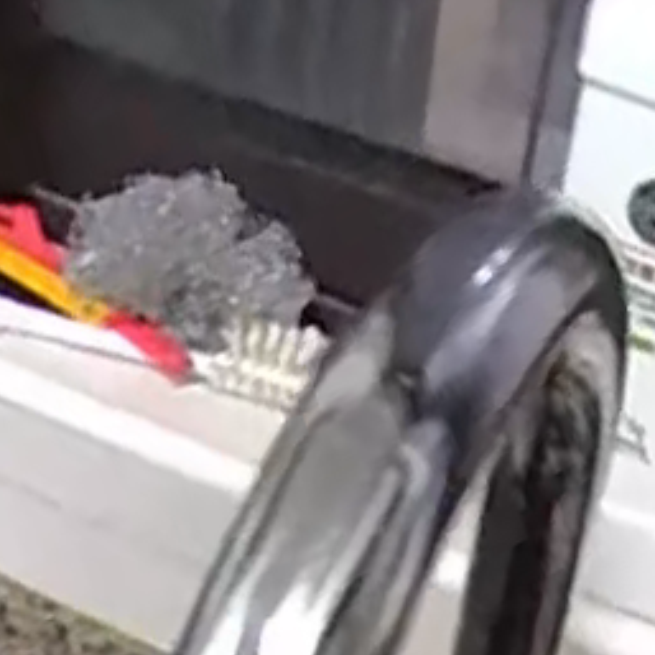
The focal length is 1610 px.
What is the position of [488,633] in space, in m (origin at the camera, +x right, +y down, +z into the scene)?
(0.039, 0.074, 0.383)

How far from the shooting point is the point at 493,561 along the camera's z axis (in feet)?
1.209

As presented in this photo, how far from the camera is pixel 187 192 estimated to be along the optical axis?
2.058 ft

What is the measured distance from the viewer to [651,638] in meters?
0.536

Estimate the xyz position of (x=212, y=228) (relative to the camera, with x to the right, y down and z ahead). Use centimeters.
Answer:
(-4.3, -3.7, 61.3)

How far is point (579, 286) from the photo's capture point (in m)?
0.262

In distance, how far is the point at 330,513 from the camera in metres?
0.209

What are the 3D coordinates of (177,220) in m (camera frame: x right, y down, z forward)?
(-0.058, -0.041, 0.625)

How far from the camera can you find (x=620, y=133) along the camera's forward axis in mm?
479

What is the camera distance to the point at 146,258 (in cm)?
62.6

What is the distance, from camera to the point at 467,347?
0.228 metres

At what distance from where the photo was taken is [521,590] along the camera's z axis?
0.372 m
